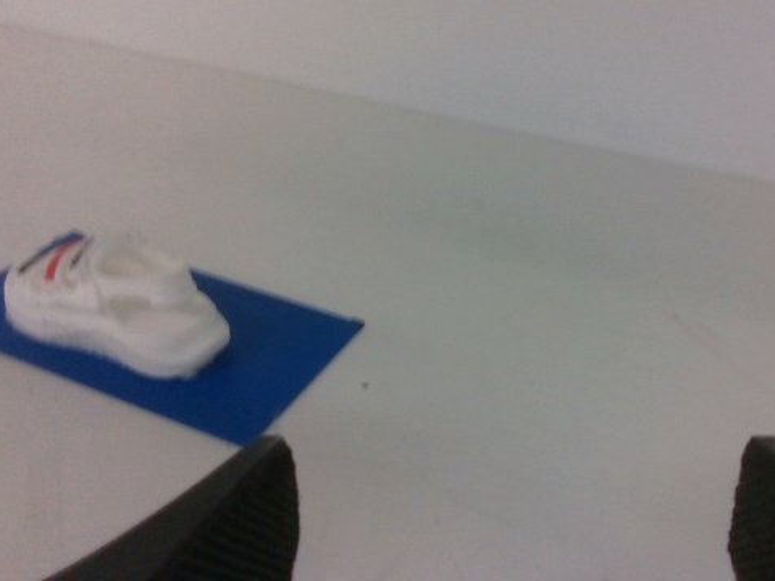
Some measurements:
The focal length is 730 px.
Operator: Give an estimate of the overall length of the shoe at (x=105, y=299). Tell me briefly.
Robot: Lengthwise, the shoe at (x=105, y=299) comes in at around 11.1 cm.
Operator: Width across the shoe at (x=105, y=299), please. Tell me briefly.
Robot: The span of the shoe at (x=105, y=299) from edge to edge is 5.8 cm.
